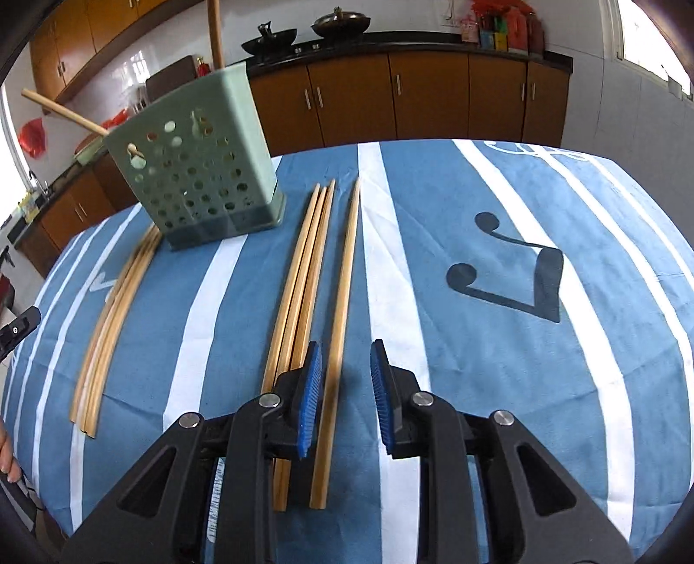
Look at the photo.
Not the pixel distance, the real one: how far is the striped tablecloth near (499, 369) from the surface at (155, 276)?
11.6 inches

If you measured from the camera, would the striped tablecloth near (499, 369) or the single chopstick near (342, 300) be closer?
The striped tablecloth

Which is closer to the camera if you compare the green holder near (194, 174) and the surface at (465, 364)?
The surface at (465, 364)

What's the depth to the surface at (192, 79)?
46.6 inches

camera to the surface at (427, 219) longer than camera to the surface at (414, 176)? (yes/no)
No

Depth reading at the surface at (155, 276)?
8.6 inches

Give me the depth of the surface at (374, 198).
9.3 inches

